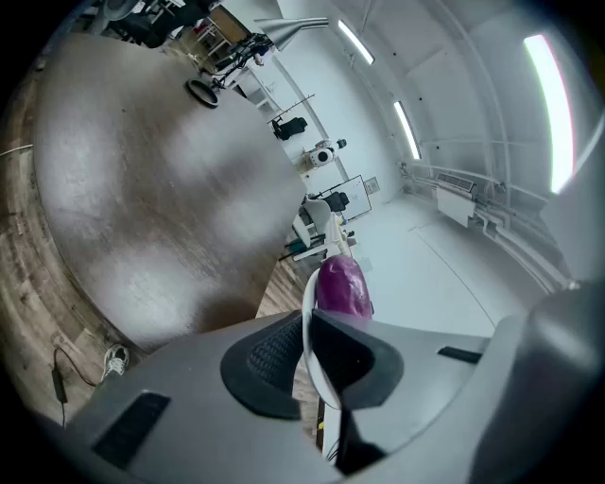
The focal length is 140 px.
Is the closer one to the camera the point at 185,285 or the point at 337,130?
the point at 185,285

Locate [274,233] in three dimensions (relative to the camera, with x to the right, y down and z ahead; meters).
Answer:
(-0.085, -0.025, 0.407)

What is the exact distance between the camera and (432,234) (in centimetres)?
247.0

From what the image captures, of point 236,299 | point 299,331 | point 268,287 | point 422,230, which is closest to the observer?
point 299,331

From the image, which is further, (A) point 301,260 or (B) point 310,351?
(A) point 301,260

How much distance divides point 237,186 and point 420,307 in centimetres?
269.0

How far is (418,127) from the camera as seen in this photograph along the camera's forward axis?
2.140 metres

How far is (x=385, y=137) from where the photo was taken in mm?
3150

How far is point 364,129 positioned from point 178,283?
15.205 ft

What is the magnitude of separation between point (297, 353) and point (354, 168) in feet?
14.708

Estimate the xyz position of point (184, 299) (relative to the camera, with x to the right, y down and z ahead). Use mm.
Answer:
(-149, 72, 141)

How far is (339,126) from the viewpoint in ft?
10.316

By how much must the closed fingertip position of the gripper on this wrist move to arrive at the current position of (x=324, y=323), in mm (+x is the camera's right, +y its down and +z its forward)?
(5, 0, -25)

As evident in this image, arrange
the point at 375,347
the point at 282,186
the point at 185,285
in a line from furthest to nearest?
the point at 282,186 > the point at 185,285 > the point at 375,347

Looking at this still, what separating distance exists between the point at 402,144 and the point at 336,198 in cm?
242.5

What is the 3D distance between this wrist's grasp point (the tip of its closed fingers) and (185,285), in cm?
16.5

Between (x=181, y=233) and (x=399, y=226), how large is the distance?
3861mm

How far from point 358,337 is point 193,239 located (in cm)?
23.3

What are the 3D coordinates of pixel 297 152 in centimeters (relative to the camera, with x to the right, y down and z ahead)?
(-18.9, -249.0, 362.8)

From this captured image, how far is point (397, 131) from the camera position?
2810 millimetres

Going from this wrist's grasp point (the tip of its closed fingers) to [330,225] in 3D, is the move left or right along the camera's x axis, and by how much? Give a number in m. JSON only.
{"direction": "right", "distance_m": 0.361}

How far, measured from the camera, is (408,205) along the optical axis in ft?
11.293

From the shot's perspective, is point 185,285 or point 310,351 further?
point 185,285

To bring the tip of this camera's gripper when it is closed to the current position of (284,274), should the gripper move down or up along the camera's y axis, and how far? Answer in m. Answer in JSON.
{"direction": "down", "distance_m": 0.361}

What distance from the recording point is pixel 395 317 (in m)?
1.854

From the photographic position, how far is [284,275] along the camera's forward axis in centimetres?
174.0

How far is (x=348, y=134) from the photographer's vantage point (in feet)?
10.649
